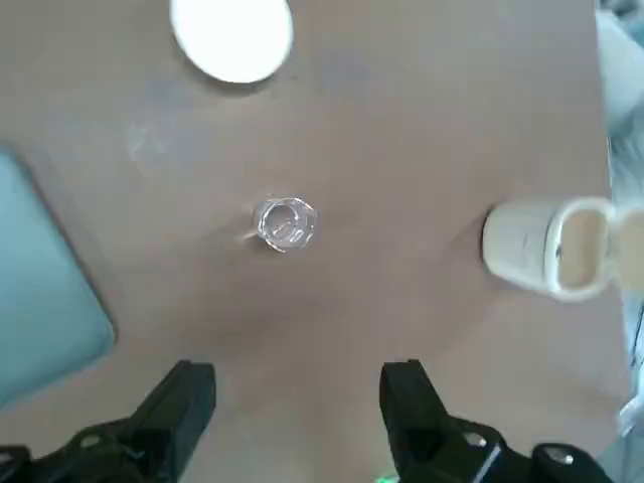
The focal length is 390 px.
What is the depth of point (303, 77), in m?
0.479
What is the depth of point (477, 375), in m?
0.660
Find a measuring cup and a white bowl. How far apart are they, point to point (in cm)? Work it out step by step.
Measuring cup: pixel (285, 222), depth ≈ 49.7 cm
White bowl: pixel (233, 37), depth ≈ 42.0 cm
Difference in the image plane ≈ 20.3 cm
Depth difference = 49.7 - 42.0 = 7.7 cm
Straight-line distance = √(difference in the image plane² + depth difference²) = √(20.3² + 7.7²) = 21.7 cm
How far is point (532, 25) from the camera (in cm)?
59.9
